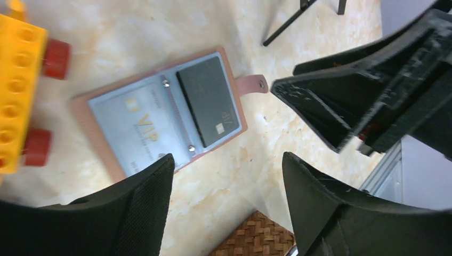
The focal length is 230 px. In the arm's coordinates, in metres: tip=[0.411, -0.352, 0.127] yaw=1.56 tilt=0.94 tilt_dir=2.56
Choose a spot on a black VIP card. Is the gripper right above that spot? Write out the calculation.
Black VIP card: at (201, 78)
Where the gripper would land: (171, 138)
Error right in the picture ≈ 0.034 m
Error up in the picture ≈ 0.058 m
Picture right, in the arm's axes = (cos(yaw), sin(yaw)) = (cos(1.56), sin(1.56)) = (0.011, 1.000)
Picture up, in the arm's axes = (-sin(yaw), cos(yaw)) = (-1.000, 0.011)
Move = error right × picture right + error up × picture up = 0.034 × (0.011, 1.000) + 0.058 × (-1.000, 0.011) = (-0.058, 0.035) m
New position = tip + move = (0.411, -0.352) + (-0.058, 0.035) = (0.353, -0.317) m
Length of the move = √((-0.058)² + 0.035²) = 0.068 m
Lined up (within 0.02 m)? 0.068 ≥ 0.02, so no
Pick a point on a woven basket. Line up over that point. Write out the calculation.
Woven basket: at (259, 238)
Where the gripper would land: (171, 138)
Error right in the picture ≈ 0.103 m
Error up in the picture ≈ -0.136 m
Picture right, in the arm's axes = (cos(yaw), sin(yaw)) = (cos(1.56), sin(1.56)) = (0.011, 1.000)
Picture up, in the arm's axes = (-sin(yaw), cos(yaw)) = (-1.000, 0.011)
Move = error right × picture right + error up × picture up = 0.103 × (0.011, 1.000) + (-0.136) × (-1.000, 0.011) = (0.137, 0.102) m
New position = tip + move = (0.411, -0.352) + (0.137, 0.102) = (0.548, -0.250) m
Length of the move = √(0.137² + 0.102²) = 0.171 m
Lined up to begin with (within 0.02 m)? 0.171 ≥ 0.02, so no
